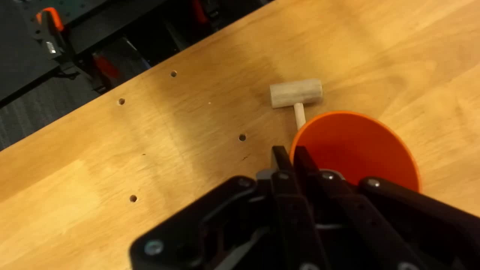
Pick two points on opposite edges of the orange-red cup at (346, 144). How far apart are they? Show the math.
Physical size ≈ 7.0 cm
Edge pixels: (302, 128), (417, 171)
Size in the image = √((417 − 302)² + (171 − 128)²) = 123 px
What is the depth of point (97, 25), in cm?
43.4
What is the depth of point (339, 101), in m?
0.35
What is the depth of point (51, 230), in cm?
35.0
